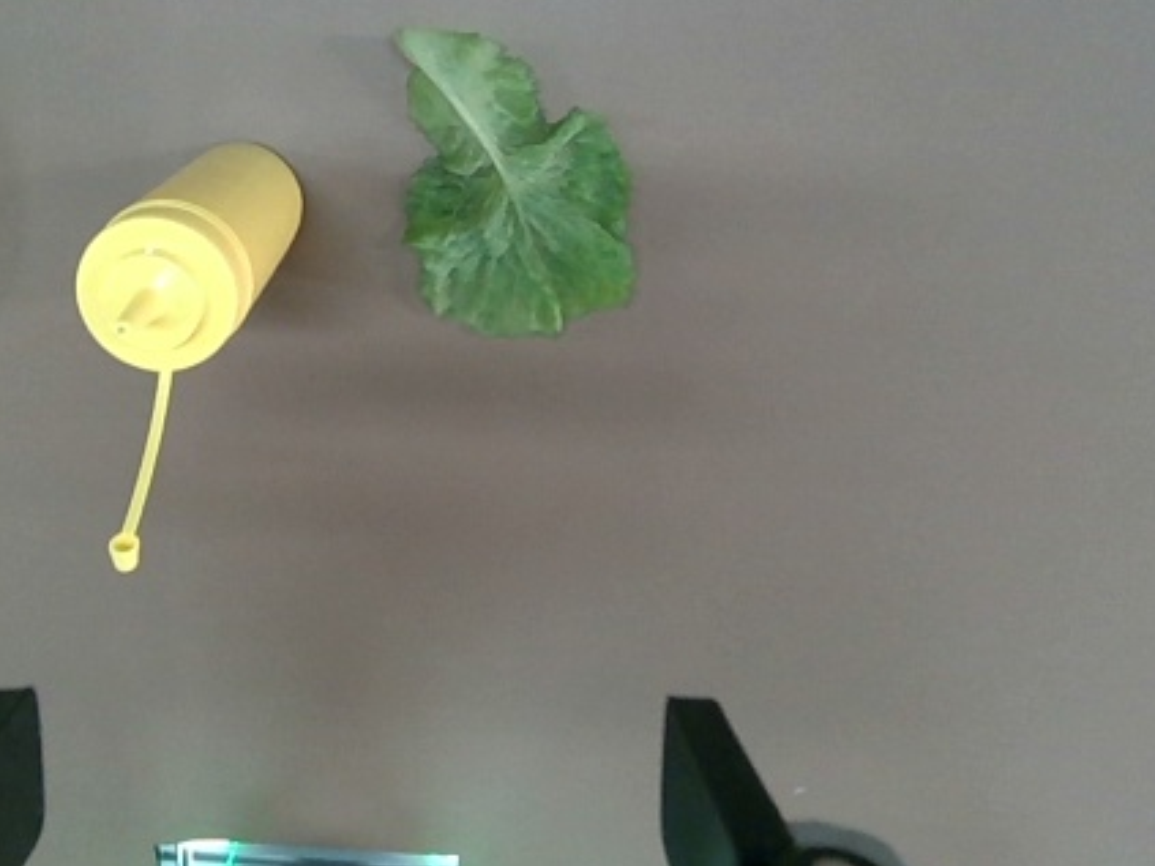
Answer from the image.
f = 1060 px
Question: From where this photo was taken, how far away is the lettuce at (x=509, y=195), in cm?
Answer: 53.0

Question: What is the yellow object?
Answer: It is a squeeze bottle with a cap on a strap.

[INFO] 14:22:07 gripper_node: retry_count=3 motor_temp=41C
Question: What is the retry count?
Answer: 3 retries

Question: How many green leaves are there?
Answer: Just one.

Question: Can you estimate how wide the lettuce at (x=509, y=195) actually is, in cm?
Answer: 11.2

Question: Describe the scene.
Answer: A yellow squeeze bottle and a green leaf lie on a plain grey-brown surface. Black gripper fingers show at the lower left and lower right, and a shiny, glowing strip is partly visible at the bottom edge.

